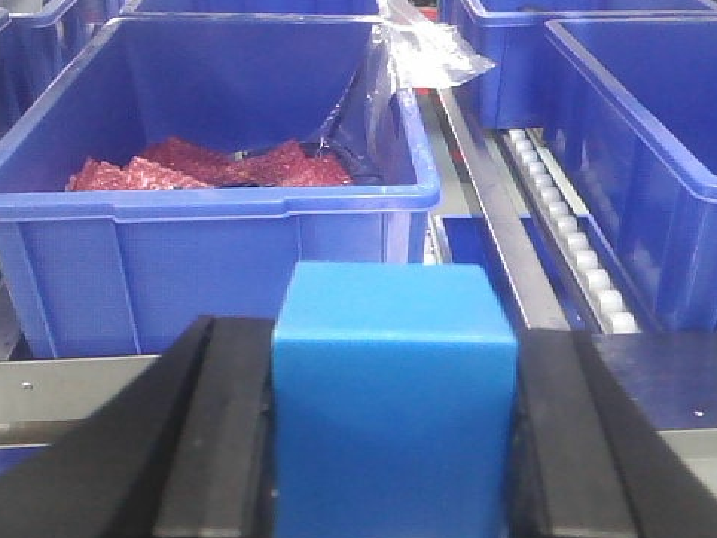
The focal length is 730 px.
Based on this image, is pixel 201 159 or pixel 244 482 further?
pixel 201 159

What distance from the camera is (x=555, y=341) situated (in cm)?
11.3

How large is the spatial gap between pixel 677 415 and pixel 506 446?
1.511 feet

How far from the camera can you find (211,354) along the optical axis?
0.108m

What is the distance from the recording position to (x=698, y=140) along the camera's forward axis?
3.213 feet

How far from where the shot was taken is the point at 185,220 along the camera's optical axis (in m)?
0.536

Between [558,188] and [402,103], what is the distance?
298 mm

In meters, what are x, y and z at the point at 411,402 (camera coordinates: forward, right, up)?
(0.105, 0.007, -0.019)

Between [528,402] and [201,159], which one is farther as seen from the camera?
[201,159]

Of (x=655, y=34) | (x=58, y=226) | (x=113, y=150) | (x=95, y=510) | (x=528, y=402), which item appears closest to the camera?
(x=95, y=510)

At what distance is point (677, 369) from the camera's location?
56.4 cm

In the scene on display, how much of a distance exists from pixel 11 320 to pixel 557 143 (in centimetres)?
65.5

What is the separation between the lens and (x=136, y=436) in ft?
0.282

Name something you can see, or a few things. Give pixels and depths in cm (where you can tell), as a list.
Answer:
- blue bin (197, 176)
- shelf (46, 391): 61.9 cm

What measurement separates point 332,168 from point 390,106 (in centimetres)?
8.8

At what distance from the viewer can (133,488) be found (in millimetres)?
76

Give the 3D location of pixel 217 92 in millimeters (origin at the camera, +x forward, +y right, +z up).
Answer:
(938, -180, 227)

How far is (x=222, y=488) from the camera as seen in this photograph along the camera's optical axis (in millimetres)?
84
